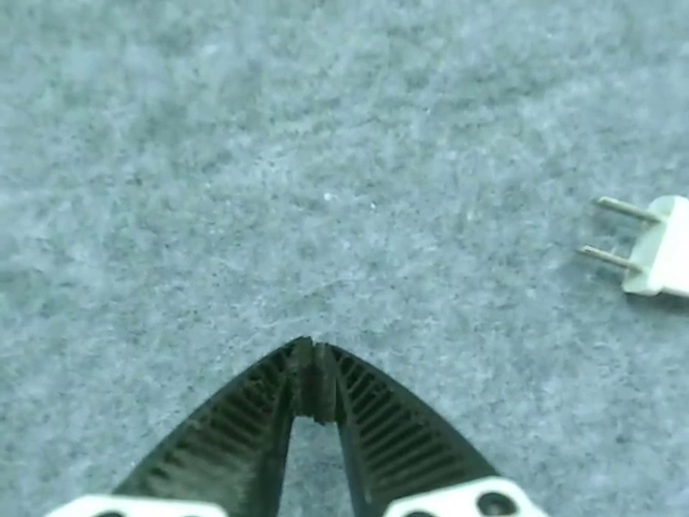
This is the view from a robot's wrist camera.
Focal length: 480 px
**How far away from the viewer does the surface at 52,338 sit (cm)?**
13.5

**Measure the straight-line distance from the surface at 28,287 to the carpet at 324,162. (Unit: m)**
0.089

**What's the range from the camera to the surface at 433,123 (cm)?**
12.6

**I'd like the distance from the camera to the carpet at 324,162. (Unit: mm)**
128

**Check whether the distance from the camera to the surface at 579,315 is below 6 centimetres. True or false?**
False.

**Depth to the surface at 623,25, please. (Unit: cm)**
12.2

